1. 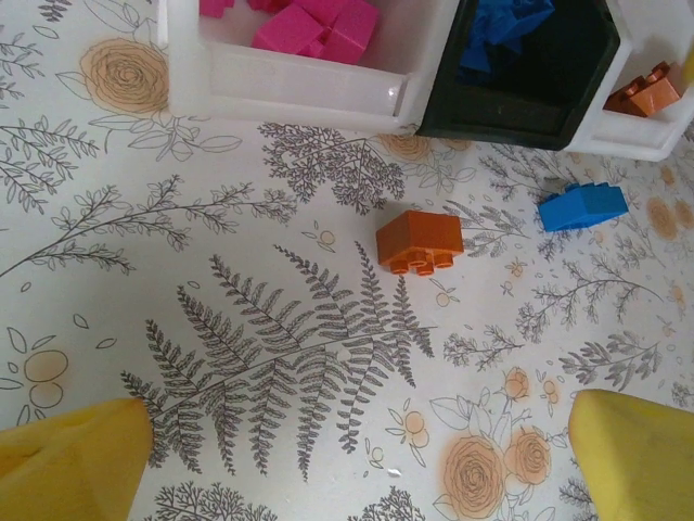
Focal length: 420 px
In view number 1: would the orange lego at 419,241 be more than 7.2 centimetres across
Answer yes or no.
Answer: No
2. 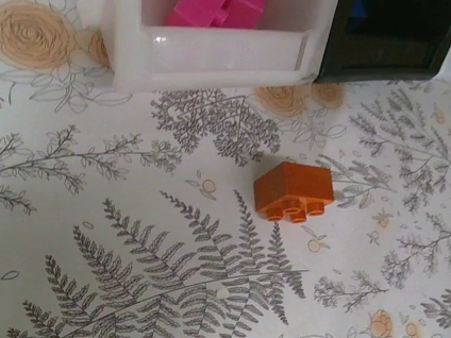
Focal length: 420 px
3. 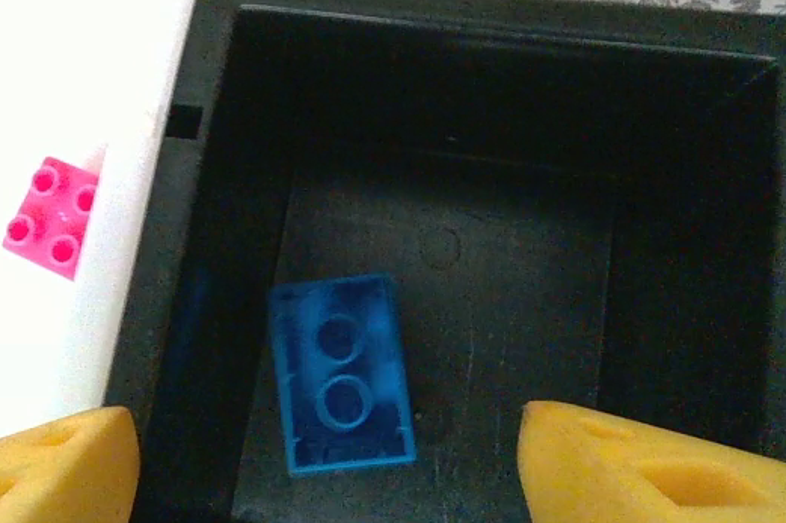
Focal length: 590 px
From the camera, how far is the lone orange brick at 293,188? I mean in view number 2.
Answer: Looks like 21.2 centimetres.
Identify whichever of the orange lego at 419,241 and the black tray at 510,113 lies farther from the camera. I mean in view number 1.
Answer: I'd go with the black tray.
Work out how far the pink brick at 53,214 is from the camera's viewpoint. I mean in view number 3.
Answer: About 17.6 centimetres.
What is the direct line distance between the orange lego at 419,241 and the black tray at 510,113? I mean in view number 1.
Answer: Just about 10.6 centimetres.
